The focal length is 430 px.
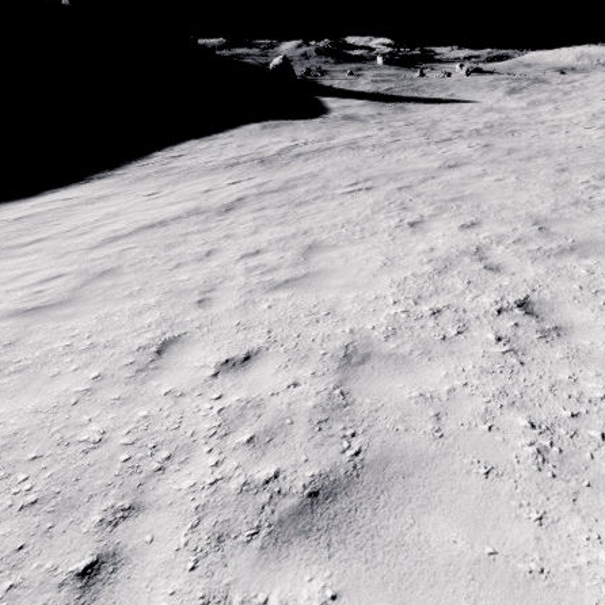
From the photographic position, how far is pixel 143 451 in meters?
3.44

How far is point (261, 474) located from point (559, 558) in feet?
5.69

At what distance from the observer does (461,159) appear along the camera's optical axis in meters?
15.3

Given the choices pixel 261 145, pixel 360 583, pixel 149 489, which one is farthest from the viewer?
pixel 261 145

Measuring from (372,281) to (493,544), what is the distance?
13.4 feet

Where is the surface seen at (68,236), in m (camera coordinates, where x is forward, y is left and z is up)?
(12.09, 6.91, 1.95)

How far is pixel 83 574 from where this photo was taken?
2519 mm

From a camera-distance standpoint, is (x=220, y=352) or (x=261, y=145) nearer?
(x=220, y=352)

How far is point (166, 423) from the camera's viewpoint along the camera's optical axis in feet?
12.3

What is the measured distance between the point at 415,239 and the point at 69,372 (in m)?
6.01

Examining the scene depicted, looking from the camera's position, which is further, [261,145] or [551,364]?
[261,145]

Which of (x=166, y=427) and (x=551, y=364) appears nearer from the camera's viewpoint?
(x=166, y=427)

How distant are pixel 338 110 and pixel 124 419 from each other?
4599cm

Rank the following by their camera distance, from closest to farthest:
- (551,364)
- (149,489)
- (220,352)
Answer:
(149,489), (551,364), (220,352)

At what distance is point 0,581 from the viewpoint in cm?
249

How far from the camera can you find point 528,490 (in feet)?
9.51

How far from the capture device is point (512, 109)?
117 feet

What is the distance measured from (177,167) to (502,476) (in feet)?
72.2

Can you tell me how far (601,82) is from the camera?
137 feet

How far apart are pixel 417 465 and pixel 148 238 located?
9522 mm

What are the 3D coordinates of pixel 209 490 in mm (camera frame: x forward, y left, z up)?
(3027, 646, -1264)

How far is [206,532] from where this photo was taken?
2.73 metres

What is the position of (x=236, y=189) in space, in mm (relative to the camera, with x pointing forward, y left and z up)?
(15532, 2464, 4211)
